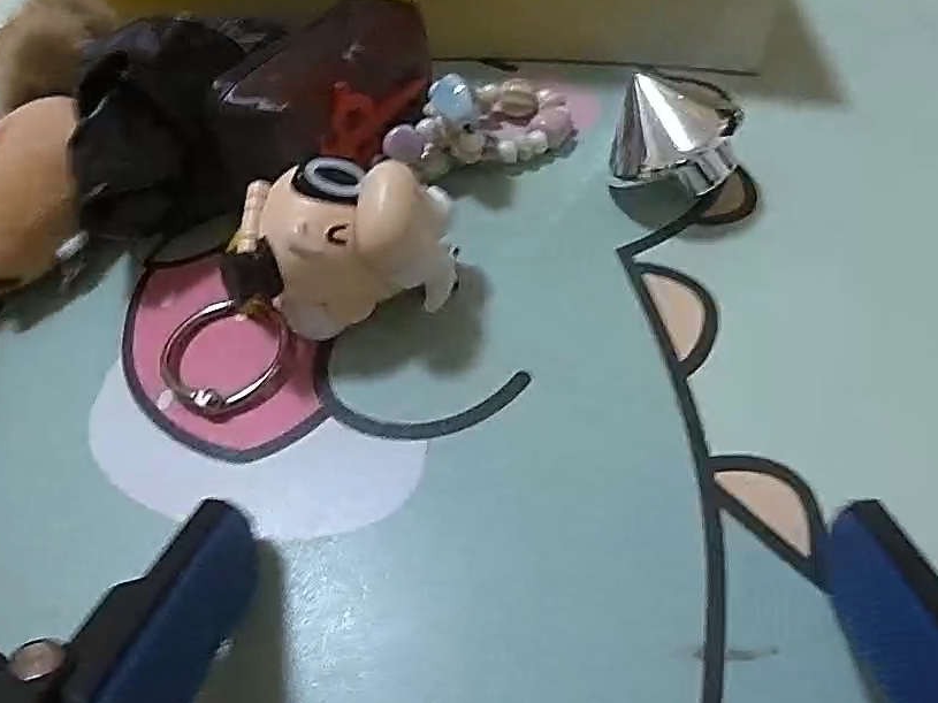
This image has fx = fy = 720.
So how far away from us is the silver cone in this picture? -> 15.6 centimeters
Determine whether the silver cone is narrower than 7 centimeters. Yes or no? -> yes
